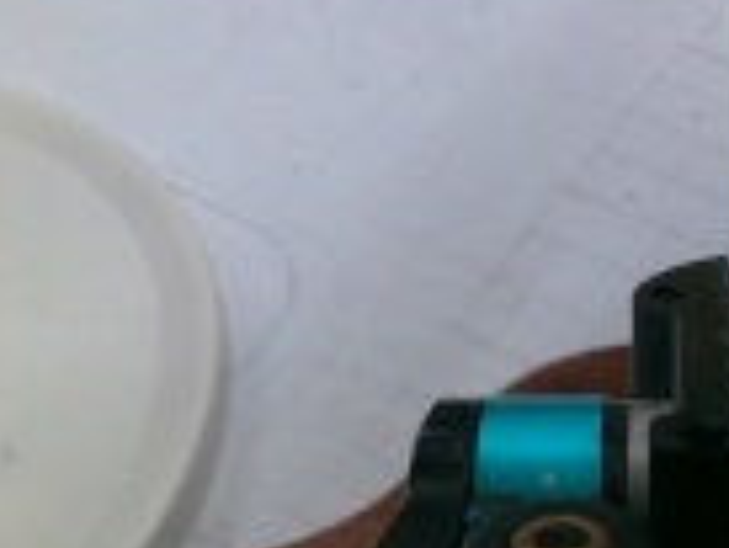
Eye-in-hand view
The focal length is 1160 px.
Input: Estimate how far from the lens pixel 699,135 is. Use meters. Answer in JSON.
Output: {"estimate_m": 0.322}
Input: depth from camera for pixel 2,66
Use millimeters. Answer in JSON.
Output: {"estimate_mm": 350}
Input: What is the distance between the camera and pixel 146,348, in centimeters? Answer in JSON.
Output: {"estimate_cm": 26.2}
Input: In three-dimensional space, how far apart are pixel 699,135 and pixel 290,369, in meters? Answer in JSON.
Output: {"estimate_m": 0.137}
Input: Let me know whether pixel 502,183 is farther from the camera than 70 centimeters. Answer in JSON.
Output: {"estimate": false}
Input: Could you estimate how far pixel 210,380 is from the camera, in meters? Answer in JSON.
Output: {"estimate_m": 0.255}
